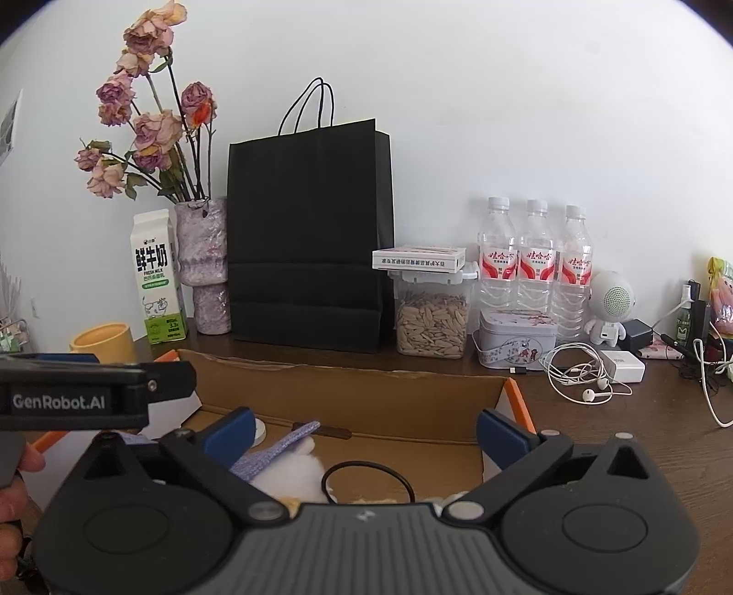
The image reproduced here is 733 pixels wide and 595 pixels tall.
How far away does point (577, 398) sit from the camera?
0.343 metres

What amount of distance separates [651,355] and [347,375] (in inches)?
20.00

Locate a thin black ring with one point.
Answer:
(369, 481)

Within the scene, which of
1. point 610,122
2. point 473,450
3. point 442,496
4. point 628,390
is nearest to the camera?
point 442,496

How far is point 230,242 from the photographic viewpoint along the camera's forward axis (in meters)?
0.504

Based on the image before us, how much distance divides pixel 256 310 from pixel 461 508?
0.512 metres

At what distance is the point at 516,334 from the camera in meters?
0.412

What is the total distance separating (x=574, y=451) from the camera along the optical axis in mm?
76

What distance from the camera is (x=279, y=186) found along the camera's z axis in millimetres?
458

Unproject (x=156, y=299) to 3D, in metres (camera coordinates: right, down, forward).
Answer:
(-0.366, -0.054, 0.508)

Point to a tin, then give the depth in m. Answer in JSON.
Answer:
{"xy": [517, 337], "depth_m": 0.413}

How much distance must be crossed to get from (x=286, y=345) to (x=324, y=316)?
8.5 centimetres

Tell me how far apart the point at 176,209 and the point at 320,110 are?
299mm

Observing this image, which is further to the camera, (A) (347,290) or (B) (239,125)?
(B) (239,125)

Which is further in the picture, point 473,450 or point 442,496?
point 473,450

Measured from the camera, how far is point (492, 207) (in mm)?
463

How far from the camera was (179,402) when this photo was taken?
0.309 m

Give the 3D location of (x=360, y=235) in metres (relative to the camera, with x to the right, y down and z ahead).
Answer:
(-0.010, -0.127, 0.443)

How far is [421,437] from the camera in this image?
293 mm
